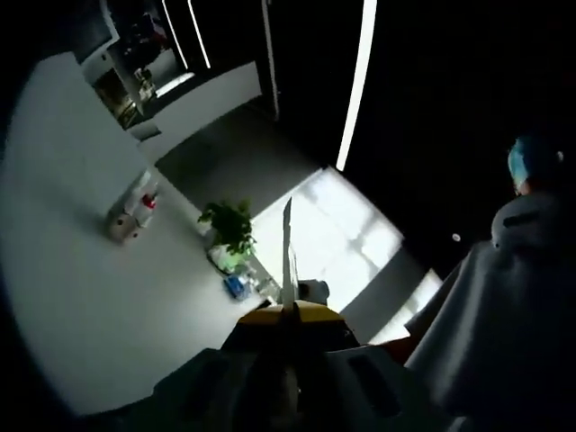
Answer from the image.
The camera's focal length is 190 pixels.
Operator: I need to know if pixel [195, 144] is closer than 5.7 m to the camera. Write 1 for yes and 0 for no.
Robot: 1
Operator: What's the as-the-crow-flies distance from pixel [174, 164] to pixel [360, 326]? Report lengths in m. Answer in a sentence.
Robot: Taking depth into account, pixel [174, 164] and pixel [360, 326] are 4.13 m apart.
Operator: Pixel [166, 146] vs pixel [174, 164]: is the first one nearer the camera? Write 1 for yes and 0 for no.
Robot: 1
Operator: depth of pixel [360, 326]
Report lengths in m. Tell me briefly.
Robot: Measured from the camera, pixel [360, 326] is 2.14 m away.
